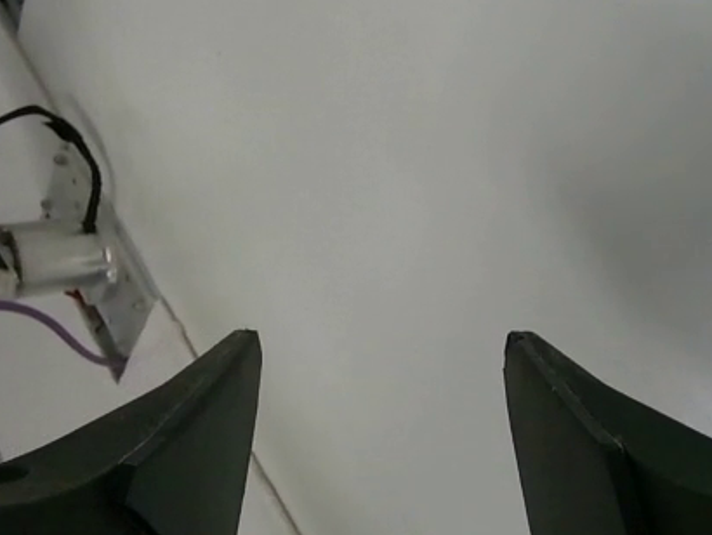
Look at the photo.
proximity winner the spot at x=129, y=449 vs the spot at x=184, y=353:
spot at x=129, y=449
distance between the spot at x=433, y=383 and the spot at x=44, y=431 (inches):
23.9
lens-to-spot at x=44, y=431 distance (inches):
32.1
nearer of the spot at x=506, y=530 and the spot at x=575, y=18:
spot at x=575, y=18
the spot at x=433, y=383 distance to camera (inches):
15.0
